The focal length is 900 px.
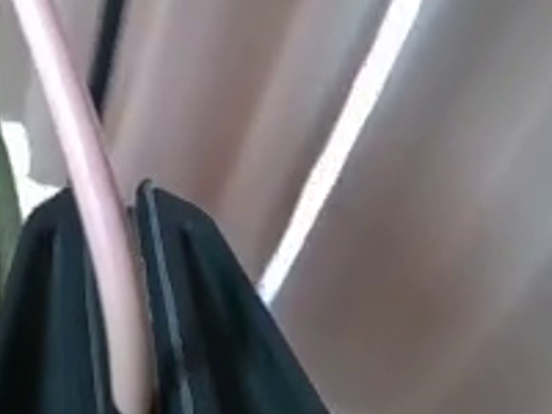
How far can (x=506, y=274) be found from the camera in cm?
86.3

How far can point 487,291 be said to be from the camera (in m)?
0.890

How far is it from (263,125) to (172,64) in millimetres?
125

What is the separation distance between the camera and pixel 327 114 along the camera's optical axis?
0.862 meters

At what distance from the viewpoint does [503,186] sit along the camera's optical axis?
0.818 metres

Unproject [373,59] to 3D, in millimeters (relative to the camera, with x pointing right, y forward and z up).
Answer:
(76, 797, 122)

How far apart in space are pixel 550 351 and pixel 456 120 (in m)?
0.230

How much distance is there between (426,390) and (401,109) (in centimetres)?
34.8

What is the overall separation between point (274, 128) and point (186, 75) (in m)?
0.114

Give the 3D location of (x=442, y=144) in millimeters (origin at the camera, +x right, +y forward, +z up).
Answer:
(131, 803, 50)

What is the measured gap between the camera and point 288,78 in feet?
2.844

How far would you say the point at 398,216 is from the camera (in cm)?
87.6

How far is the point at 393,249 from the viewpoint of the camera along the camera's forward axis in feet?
2.992

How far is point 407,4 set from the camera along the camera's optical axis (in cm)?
75.6

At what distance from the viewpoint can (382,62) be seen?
0.796 meters

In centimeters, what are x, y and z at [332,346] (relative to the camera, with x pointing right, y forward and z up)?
(5.9, 105.5, -15.8)
